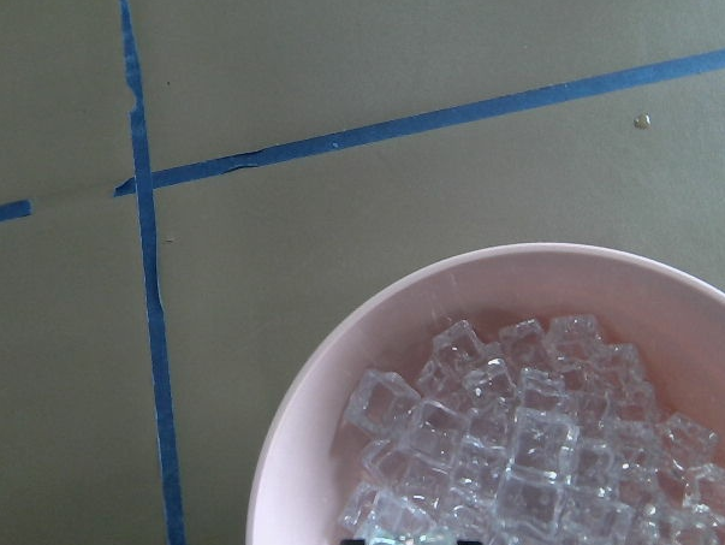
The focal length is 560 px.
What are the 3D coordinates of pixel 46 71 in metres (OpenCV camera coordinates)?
(-0.198, -0.126, 0.347)

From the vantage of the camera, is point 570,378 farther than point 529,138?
No

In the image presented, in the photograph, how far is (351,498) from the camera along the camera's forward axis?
0.829 feet

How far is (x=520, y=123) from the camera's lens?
30.2 cm

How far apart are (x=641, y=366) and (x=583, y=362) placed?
0.080 feet

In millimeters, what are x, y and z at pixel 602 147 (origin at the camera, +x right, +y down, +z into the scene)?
(127, -66, 294)

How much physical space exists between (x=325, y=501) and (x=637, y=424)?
138 mm

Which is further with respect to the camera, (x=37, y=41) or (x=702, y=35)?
(x=37, y=41)

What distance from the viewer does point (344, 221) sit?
0.307m

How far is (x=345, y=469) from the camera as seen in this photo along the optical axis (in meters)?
0.252

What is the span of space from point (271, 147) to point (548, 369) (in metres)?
0.192

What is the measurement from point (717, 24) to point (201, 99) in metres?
0.289

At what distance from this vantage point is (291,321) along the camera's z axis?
302 millimetres

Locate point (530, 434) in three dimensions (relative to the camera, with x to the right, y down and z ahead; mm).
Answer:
(70, 68, 232)

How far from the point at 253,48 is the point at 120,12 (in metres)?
0.092

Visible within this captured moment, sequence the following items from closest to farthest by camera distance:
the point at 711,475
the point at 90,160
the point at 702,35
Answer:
the point at 711,475 → the point at 702,35 → the point at 90,160

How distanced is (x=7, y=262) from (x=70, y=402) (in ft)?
0.306

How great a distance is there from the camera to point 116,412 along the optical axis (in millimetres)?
308

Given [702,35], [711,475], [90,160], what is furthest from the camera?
[90,160]

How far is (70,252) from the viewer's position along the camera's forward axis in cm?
32.6

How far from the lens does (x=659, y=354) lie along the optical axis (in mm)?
231

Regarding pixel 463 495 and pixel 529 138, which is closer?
pixel 463 495

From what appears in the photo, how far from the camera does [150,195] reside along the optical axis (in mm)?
324
